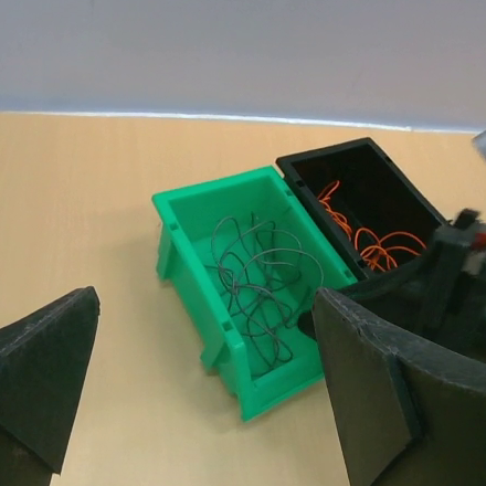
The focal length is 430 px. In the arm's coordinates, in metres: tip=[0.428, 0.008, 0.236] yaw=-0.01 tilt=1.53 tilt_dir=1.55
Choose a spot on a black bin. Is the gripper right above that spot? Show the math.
Black bin: at (374, 197)
Where the gripper would land: (174, 441)
Offset right in the image ~ 0.184 m
Offset up in the image ~ 0.220 m
Image right, in the arm's axes = (cos(yaw), sin(yaw)) = (cos(-0.01), sin(-0.01)) = (1.000, -0.010)
Image up, in the arm's axes = (-sin(yaw), cos(yaw)) = (0.010, 1.000)
Move = offset right * image right + offset up * image up = 0.184 * (1.000, -0.010) + 0.220 * (0.010, 1.000) = (0.186, 0.218) m
Goal = tip + move = (0.428, 0.008) + (0.186, 0.218) = (0.614, 0.226) m
Length of the move = sqrt(0.186**2 + 0.218**2) = 0.287 m
Lined up (within 0.02 m)? 0.287 >= 0.02, so no
